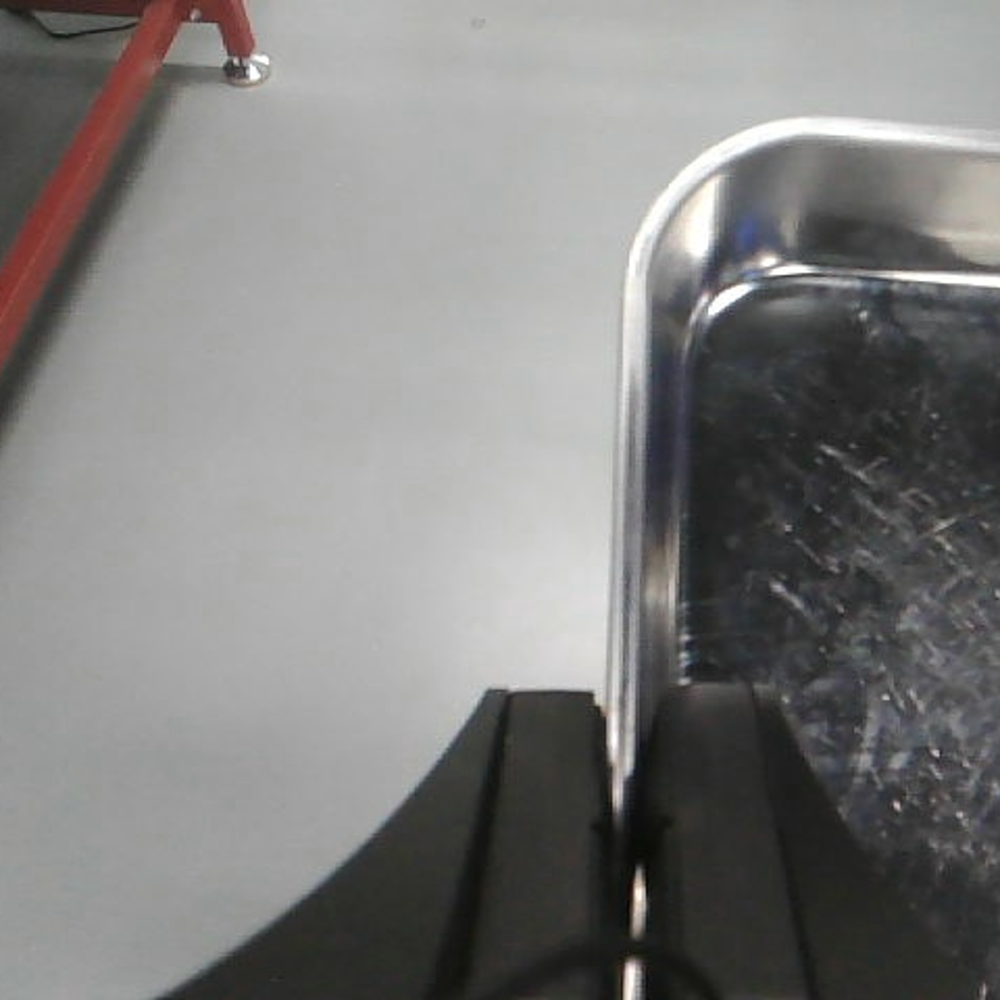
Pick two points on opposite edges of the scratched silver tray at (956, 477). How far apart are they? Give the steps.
True size ≈ 16.1 cm
Edge pixels: (956, 134), (956, 948)
Size in pixels = 948 - 134 = 814 px
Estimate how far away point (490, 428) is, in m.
1.404
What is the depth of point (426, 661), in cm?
122.1
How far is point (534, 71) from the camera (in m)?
1.831
